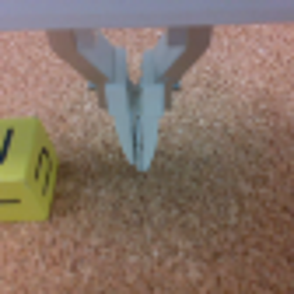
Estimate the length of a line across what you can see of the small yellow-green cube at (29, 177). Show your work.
Actual size ~ 4.4 cm
Edge pixels: (29, 120), (29, 218)
Size in the image = 218 - 120 = 98 px
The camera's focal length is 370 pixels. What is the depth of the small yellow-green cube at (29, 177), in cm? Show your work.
Depth = focal length * actual size / size in the image = 370 * 4.4 / 98 = 16.6 cm
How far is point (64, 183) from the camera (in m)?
0.185
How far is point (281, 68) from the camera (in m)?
0.227
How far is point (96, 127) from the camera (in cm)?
20.7
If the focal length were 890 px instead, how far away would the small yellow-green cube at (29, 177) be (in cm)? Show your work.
Depth = focal length * actual size / size in the image = 890 * 4.4 / 98 = 40.0 cm
